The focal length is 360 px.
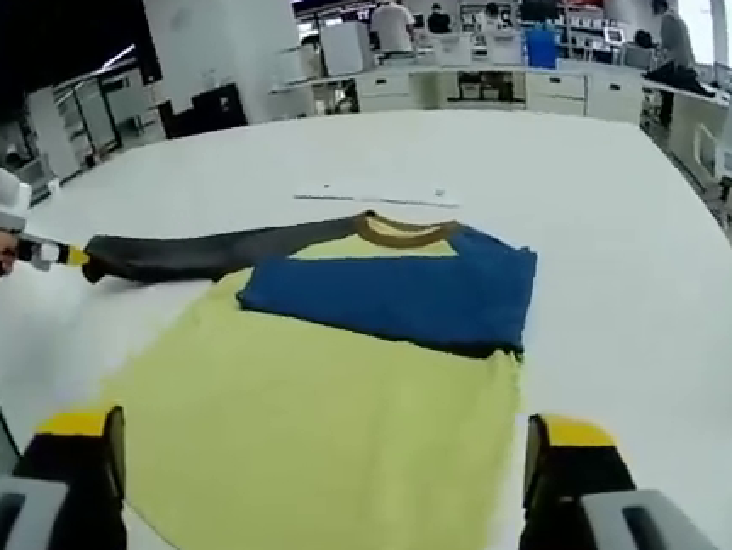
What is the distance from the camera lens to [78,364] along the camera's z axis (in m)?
0.32

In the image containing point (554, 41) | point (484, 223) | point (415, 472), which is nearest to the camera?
point (415, 472)

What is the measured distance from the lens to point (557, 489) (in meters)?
0.07

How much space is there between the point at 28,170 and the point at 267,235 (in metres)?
4.67

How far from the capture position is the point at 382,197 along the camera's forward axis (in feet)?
1.80

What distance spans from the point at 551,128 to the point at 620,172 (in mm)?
292

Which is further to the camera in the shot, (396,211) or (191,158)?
(191,158)

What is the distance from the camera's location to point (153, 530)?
175mm

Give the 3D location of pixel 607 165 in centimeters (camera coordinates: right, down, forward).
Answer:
(46.5, -19.3, 54.5)

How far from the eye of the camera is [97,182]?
1139 millimetres

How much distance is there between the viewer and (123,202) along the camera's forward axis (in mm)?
802

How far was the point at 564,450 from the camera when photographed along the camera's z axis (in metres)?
0.08

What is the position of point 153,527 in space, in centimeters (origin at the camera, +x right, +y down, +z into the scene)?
(-14.3, 18.8, 17.7)

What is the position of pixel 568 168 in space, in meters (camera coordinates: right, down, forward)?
(0.369, -0.180, 0.551)

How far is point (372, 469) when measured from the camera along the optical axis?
0.716 ft

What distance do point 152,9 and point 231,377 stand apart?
12.111 ft

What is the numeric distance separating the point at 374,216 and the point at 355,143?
0.40 meters

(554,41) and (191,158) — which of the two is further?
(554,41)

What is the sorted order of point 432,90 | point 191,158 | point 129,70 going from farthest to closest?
1. point 129,70
2. point 432,90
3. point 191,158

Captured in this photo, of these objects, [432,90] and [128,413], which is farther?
[432,90]

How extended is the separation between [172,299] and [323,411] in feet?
0.87

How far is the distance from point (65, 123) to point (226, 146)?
5.75m

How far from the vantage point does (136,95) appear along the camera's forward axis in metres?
4.68
